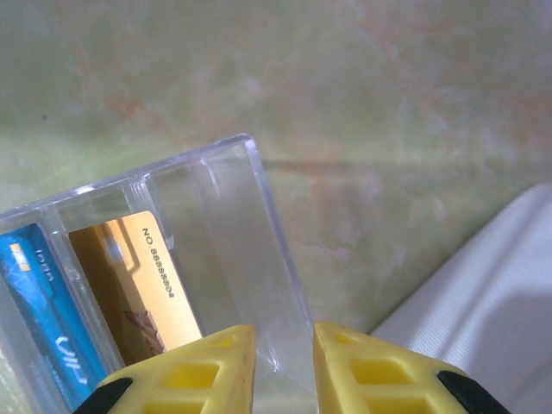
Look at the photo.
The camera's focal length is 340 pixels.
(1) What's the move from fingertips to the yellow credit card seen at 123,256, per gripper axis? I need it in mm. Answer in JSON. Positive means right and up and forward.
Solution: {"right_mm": -55, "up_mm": 8, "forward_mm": 29}
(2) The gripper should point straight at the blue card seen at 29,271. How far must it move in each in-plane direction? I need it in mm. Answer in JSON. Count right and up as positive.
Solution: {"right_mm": -88, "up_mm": 3}
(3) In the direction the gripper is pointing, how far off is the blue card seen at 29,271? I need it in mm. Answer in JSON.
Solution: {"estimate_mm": 27}
